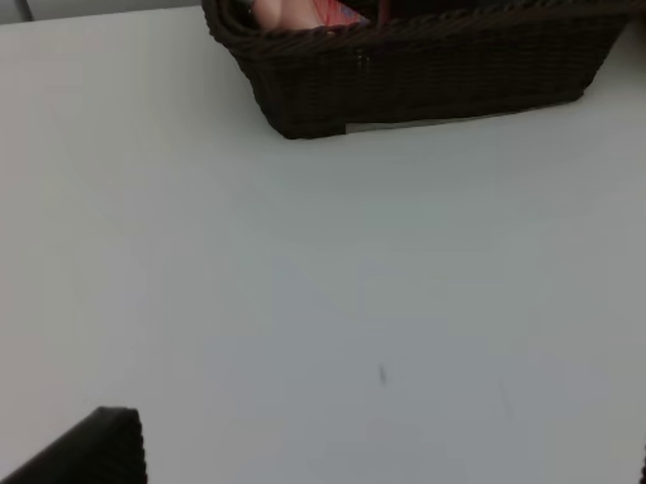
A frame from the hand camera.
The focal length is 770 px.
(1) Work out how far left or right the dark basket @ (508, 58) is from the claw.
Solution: Approximately 8.9 cm right.
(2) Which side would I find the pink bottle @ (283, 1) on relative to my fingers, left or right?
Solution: left
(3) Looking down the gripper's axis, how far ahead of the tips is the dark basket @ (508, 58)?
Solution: Close to 41.2 cm.
